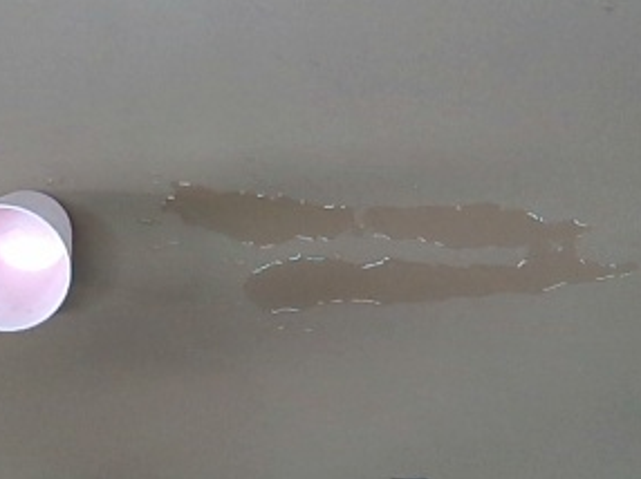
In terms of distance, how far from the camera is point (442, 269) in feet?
2.010

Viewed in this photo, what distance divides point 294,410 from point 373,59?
0.250m

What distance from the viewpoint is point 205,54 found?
545 millimetres

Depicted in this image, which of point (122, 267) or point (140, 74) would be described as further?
point (122, 267)

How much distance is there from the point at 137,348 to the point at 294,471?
0.478 feet

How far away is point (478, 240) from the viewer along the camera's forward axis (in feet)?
2.003

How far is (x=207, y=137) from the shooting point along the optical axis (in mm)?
561

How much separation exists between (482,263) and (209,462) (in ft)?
0.777

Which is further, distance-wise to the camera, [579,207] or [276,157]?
[579,207]

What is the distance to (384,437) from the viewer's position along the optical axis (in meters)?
0.641

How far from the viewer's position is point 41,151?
1.790ft

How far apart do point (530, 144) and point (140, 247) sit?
0.268 m

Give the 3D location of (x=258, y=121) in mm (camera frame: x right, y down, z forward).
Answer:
(-41, -77, 563)

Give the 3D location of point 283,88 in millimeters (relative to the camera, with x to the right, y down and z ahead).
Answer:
(-24, -98, 560)

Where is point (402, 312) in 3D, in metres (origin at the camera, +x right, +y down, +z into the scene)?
(0.054, 0.049, 0.617)

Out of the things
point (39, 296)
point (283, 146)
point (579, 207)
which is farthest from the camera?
point (579, 207)

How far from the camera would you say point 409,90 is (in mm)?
574

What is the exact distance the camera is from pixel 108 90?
0.542 m

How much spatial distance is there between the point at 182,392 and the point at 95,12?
0.876 feet

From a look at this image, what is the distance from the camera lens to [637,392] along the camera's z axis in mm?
662

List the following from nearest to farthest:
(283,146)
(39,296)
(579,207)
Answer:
(39,296)
(283,146)
(579,207)

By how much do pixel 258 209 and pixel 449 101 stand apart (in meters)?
0.143

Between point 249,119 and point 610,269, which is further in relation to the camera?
point 610,269
